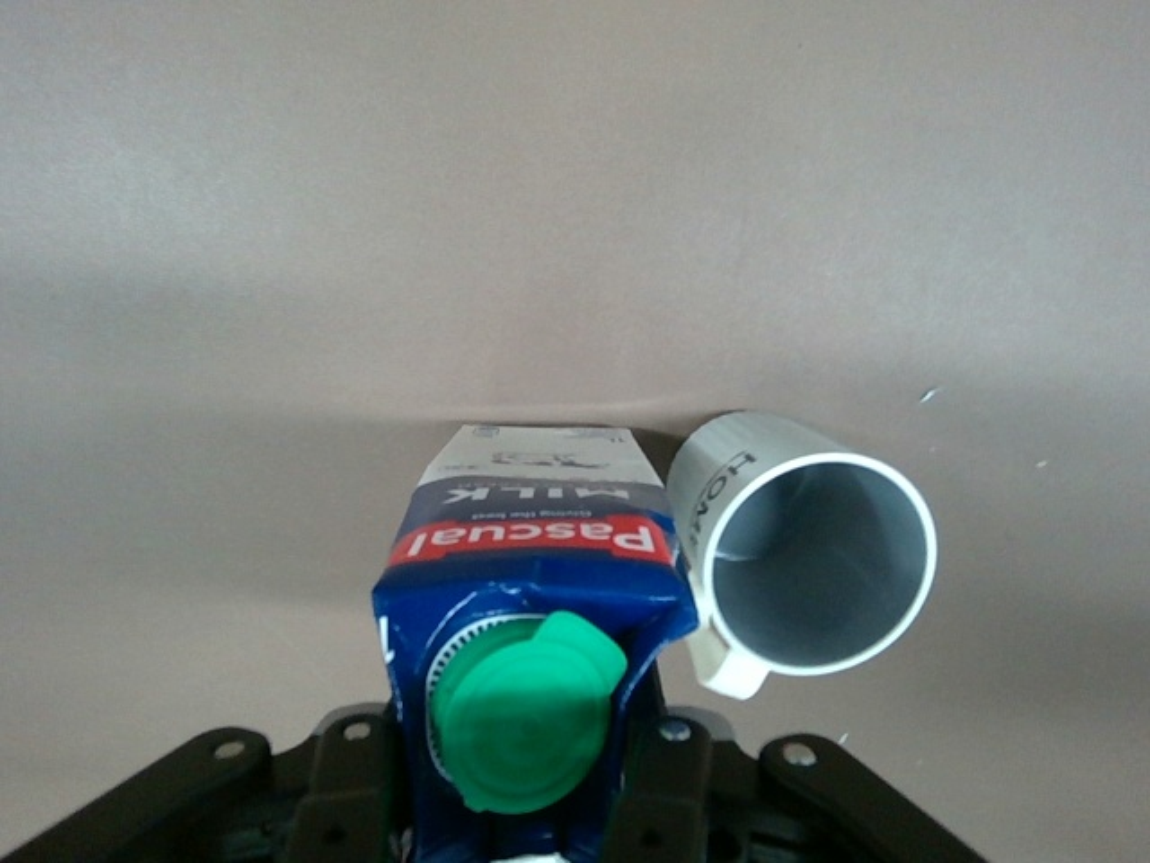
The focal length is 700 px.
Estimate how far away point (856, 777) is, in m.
0.103
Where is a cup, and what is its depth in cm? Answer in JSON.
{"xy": [809, 538], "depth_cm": 31.7}
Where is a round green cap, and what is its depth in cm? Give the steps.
Position in the image: (521, 702)
Opposite edges: (513, 621), (555, 801)
Size in the image = sqrt((555 - 513)^2 + (801 - 621)^2) = 185 px
Actual size ≈ 3.1 cm
Depth = focal length * actual size / size in the image = 700 * 3.1 / 185 = 11.7 cm
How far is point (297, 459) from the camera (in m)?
0.318
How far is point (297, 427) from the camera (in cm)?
31.5
